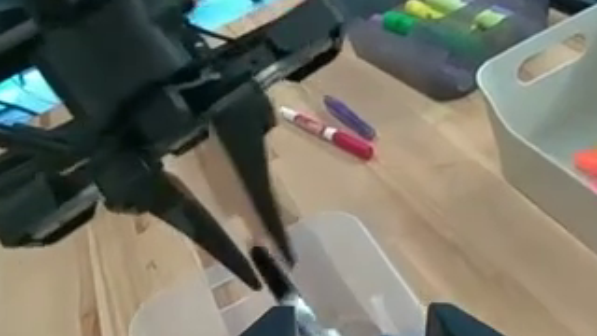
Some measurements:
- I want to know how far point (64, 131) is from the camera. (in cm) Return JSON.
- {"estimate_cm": 67.6}
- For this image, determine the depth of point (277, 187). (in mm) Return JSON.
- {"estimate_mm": 516}
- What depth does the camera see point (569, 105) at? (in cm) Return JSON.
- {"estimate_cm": 44.4}
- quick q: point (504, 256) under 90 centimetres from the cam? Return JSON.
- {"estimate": true}
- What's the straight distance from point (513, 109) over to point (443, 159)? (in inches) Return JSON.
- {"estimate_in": 2.7}
